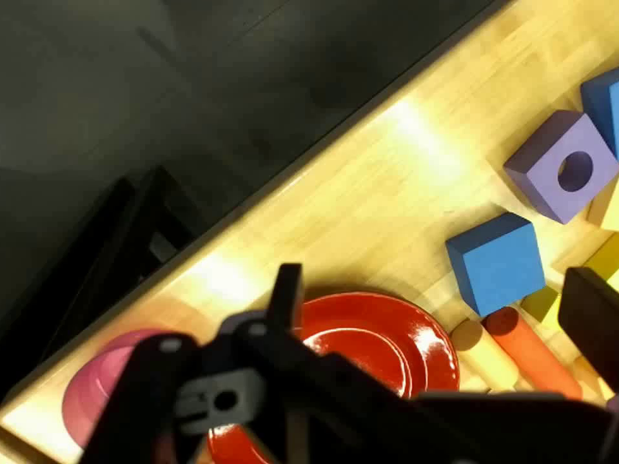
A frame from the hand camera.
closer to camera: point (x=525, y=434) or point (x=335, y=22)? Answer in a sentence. Of point (x=525, y=434) and point (x=335, y=22), the lower depth value goes to point (x=525, y=434).
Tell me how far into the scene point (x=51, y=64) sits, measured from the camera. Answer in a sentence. Point (x=51, y=64) is at a depth of 127.5 centimeters.
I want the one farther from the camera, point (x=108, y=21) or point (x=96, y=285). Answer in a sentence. Depth comparison of point (x=108, y=21) and point (x=96, y=285): the farther is point (x=108, y=21).
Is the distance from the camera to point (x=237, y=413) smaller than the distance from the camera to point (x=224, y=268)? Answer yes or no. Yes.
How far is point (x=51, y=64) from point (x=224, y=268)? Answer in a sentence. The estimated distance from point (x=224, y=268) to point (x=51, y=64) is 111.8 centimeters.
